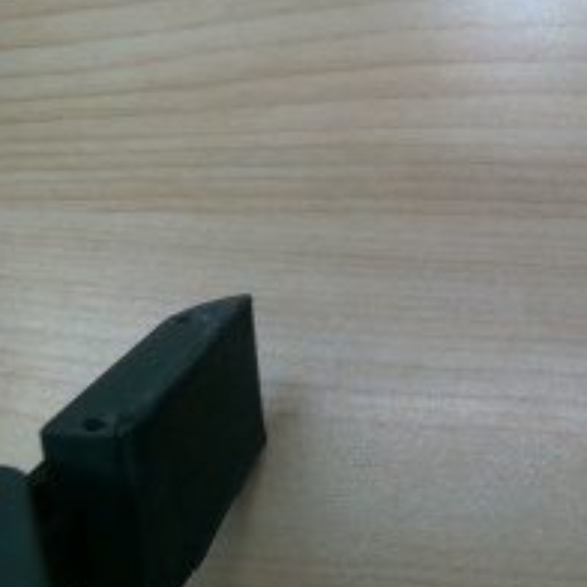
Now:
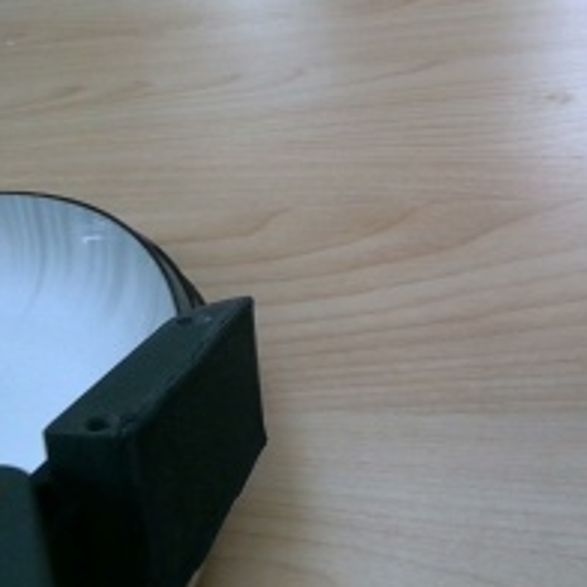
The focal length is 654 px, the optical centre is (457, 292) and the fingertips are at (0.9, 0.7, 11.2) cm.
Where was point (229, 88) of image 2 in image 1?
out of view
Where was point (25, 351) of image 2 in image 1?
out of view
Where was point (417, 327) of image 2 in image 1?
[124, 95]
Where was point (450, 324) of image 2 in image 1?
[173, 93]
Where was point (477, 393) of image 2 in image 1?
[190, 185]
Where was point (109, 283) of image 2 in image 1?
out of view
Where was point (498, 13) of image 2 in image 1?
out of view
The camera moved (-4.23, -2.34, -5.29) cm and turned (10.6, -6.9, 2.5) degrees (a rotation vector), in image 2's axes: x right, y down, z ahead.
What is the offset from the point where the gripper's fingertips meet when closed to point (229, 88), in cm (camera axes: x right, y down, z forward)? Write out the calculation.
In image 1: out of view, so can't triangulate
Estimated depth ≈ 30.9 cm
Right of the camera = (x - centre x) * depth / focal length = (229 - 457) * 30.9 / 654 = -10.8 cm
Down from the camera = (y - centre y) * depth / focal length = (88 - 292) * 30.9 / 654 = -9.6 cm
Offset = (right, down, depth) - fingertips = (-10.8, -9.6, 30.9) - (0.9, 0.7, 11.2) = (-11.7, -10.3, 19.7) cm
Between the fingers? no
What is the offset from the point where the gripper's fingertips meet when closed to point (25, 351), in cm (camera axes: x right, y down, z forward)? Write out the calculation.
In image 1: out of view, so can't triangulate
Estimated depth ≈ 18.8 cm
Right of the camera = (x - centre x) * depth / focal length = (25 - 457) * 18.8 / 654 = -12.4 cm
Down from the camera = (y - centre y) * depth / focal length = (351 - 292) * 18.8 / 654 = 1.7 cm
Offset = (right, down, depth) - fingertips = (-12.4, 1.7, 18.8) - (0.9, 0.7, 11.2) = (-13.3, 1.0, 7.6) cm
Between the fingers? no
